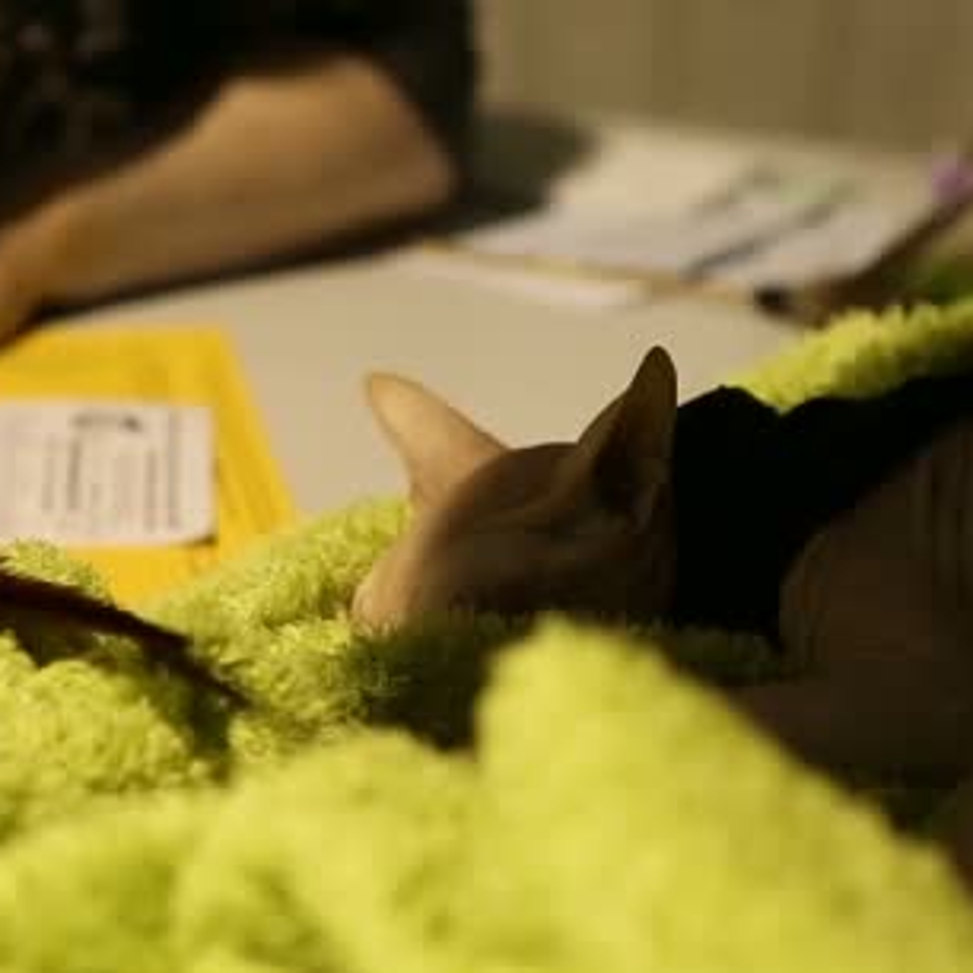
A string stretched from the paper document at 694,236 to the yellow folder at 93,379 would measure 0.32 m.
The yellow folder is at a depth of 1.32 m.
The surface at 93,62 is at a depth of 1.44 m.
In camera coordinates, the paper document at 694,236 has a depth of 1.49 m.
The actual distance between the surface at 936,437 and the surface at 831,561 is close to 0.04 m.
The offset in depth of the surface at 173,294 relative to the surface at 831,561 is 0.53 m.
Relative to the camera, the surface at 936,437 sits at a depth of 0.92 m.
